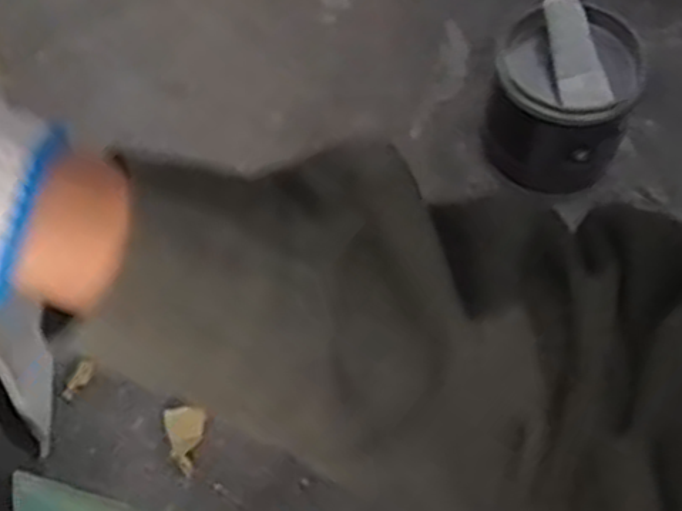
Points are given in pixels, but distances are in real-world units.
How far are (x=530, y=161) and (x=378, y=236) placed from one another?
805 mm

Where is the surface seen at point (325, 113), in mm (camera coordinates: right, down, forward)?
(-18, -164, 1167)

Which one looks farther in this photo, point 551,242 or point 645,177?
point 645,177

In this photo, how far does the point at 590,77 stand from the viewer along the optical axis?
40.02 inches

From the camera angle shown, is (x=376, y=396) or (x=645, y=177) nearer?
(x=376, y=396)

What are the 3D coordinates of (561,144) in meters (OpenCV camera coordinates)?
(0.226, -0.114, 1.052)

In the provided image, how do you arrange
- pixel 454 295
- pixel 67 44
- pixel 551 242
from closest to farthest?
pixel 454 295 → pixel 551 242 → pixel 67 44

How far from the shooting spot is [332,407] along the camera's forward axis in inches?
12.11

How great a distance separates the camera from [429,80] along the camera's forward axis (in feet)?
3.95

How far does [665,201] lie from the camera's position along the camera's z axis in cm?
113.6

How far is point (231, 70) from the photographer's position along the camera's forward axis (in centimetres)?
117.8

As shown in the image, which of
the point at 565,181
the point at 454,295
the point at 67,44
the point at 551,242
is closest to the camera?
the point at 454,295

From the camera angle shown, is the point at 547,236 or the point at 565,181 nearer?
the point at 547,236

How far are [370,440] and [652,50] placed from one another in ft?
3.40

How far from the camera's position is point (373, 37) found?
1.22 m

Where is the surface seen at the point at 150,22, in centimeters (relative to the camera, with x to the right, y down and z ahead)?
(-23.5, -28.7, 124.0)

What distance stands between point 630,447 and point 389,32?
96.2cm

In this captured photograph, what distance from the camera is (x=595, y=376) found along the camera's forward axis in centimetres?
33.1

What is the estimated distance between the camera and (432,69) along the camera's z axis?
1209 mm

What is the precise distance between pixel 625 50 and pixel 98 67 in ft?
1.97

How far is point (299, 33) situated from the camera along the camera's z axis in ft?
3.97

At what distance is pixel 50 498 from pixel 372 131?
23.37 inches

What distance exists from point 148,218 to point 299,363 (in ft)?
0.21
